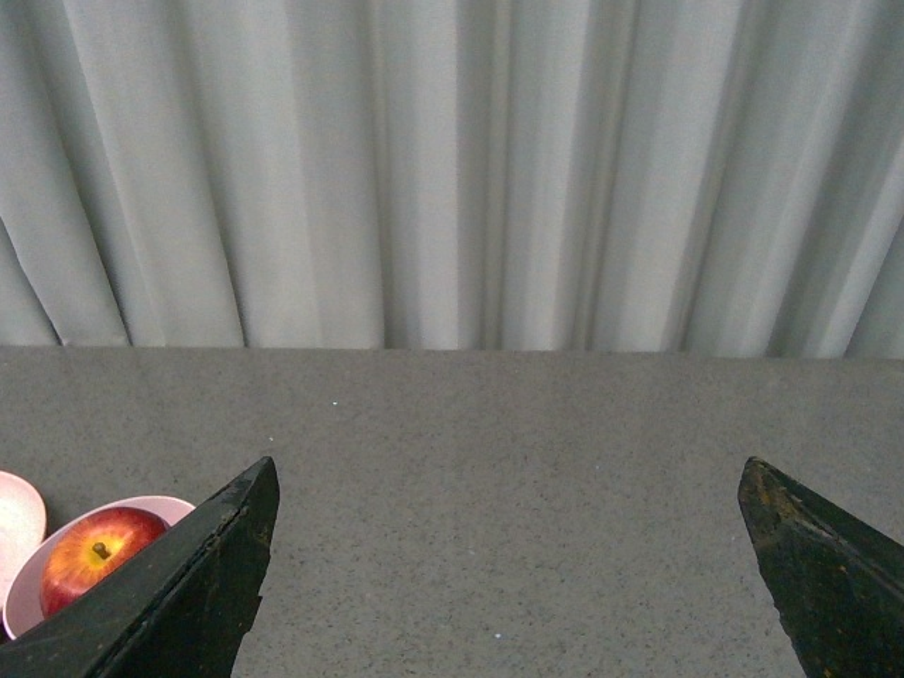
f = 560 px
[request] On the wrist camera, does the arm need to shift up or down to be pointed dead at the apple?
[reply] down
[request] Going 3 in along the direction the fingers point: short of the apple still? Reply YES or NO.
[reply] YES
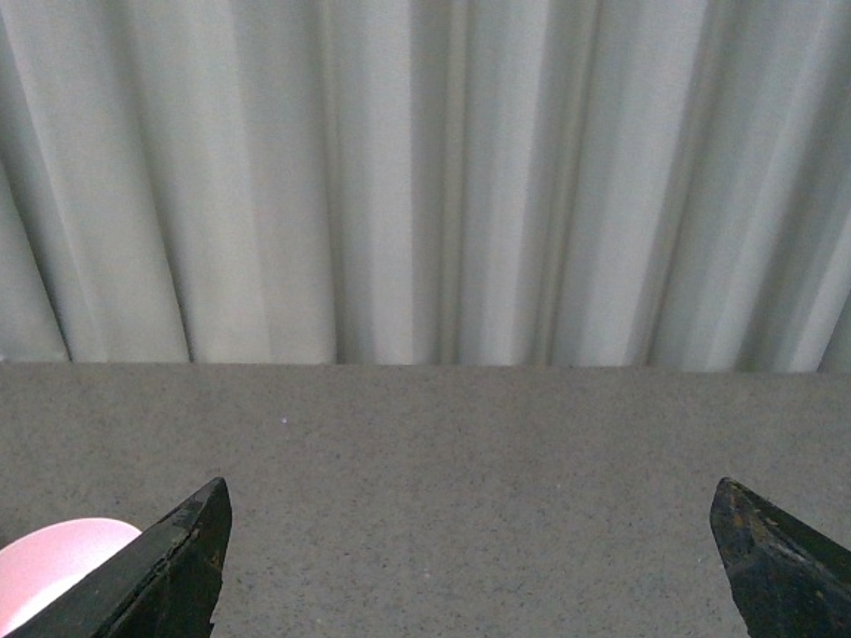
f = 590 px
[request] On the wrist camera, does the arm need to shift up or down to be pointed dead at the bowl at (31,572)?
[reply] down
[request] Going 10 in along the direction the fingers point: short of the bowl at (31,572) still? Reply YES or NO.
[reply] NO
